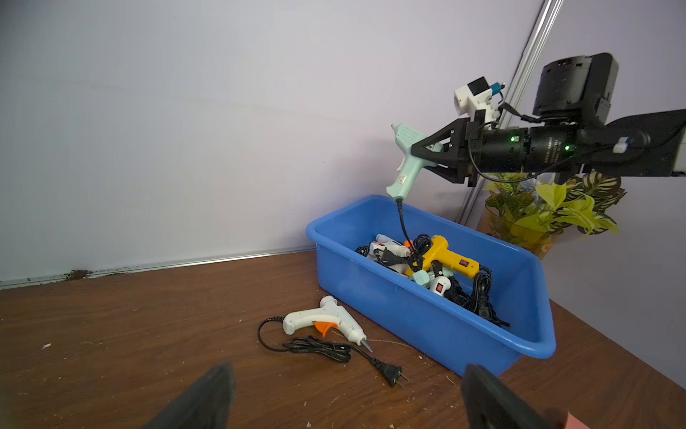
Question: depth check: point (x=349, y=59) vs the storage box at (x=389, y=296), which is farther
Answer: point (x=349, y=59)

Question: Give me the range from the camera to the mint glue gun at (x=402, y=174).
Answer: 40.3 cm

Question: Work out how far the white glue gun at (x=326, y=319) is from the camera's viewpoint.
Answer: 40.4 cm

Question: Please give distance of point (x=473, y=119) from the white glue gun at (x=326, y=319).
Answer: 36.0 cm

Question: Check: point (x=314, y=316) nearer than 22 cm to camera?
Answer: no

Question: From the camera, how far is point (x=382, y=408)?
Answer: 32.0 cm

